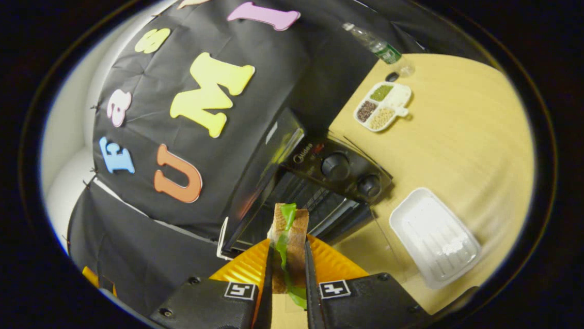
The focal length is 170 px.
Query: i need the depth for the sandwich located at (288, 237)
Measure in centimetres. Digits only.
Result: 12.6
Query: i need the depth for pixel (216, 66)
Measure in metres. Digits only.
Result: 0.482
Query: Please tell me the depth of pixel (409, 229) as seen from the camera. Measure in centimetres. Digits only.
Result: 21.6
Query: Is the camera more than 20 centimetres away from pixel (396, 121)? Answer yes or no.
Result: Yes.
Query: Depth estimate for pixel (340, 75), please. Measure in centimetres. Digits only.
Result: 51.5
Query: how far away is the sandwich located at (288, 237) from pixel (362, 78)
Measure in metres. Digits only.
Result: 0.657
